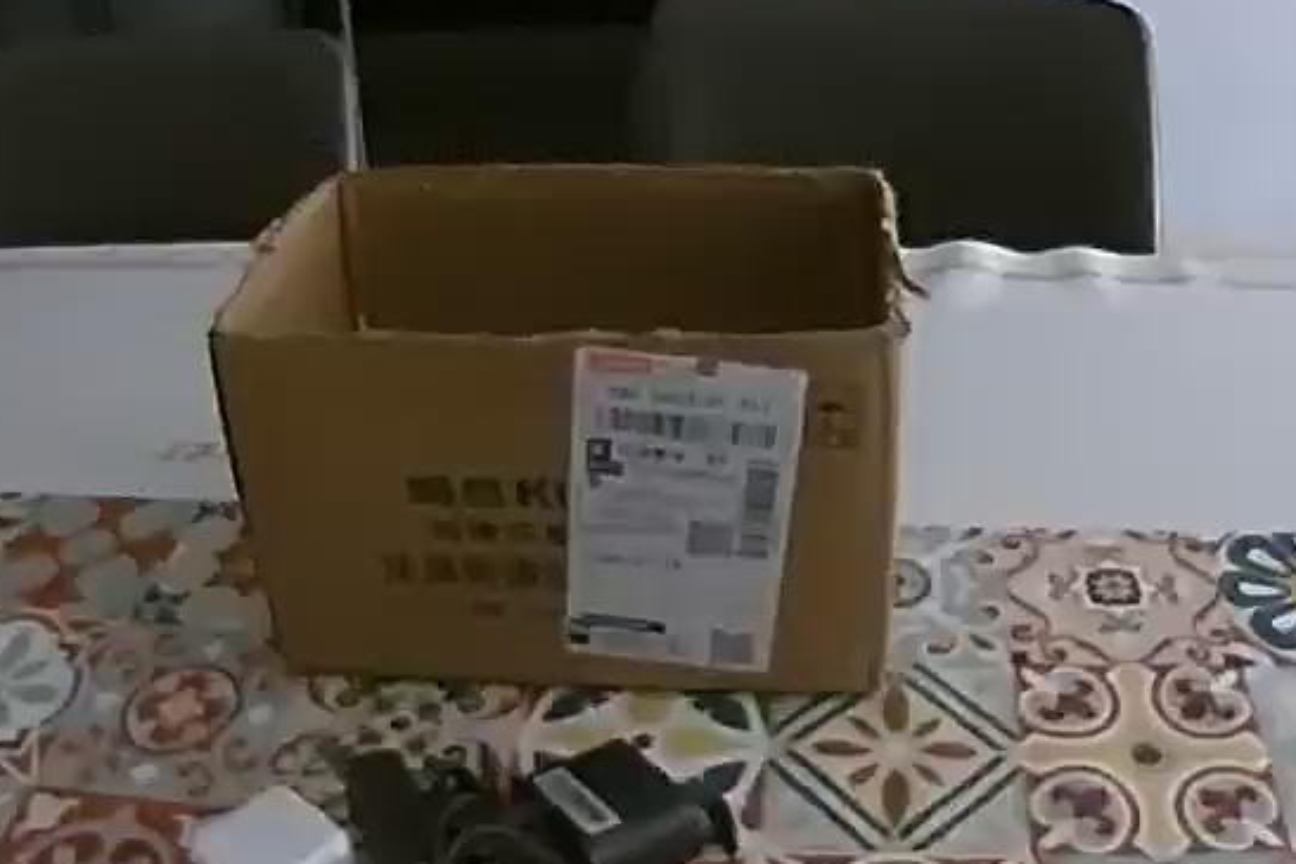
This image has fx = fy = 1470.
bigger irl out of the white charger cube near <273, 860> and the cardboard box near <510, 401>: the cardboard box
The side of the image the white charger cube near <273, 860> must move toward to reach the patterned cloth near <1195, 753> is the right.
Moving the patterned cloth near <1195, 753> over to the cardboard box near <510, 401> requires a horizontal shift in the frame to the left.
